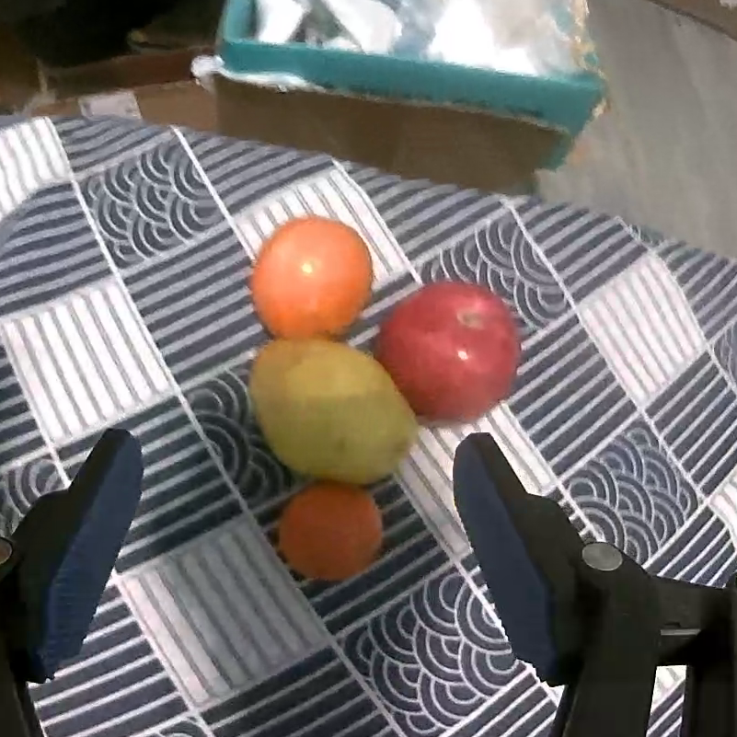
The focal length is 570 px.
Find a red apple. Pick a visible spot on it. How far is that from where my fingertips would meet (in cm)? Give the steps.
Where the fingertips would meet: at (302, 455), depth ≈ 12.9 cm
Red apple: at (448, 350), depth ≈ 24.2 cm
Forward = object depth - fingertip depth = 24.2 - 12.9 = 11.3 cm
Right of the fingertips ≈ 6.5 cm
Down from the fingertips ≈ -1.4 cm
Straight-line distance = sqrt(forward^2 + right^2 + down^2) = sqrt(11.3^2 + 6.5^2 + (-1.4)^2) = 13.1 cm
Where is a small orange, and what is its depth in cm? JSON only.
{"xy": [330, 529], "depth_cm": 22.5}
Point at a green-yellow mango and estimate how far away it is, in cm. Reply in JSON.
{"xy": [330, 409], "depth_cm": 22.7}
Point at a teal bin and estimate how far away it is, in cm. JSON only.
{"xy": [396, 71], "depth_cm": 44.4}
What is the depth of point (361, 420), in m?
0.23
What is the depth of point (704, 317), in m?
0.30
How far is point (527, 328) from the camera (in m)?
0.31
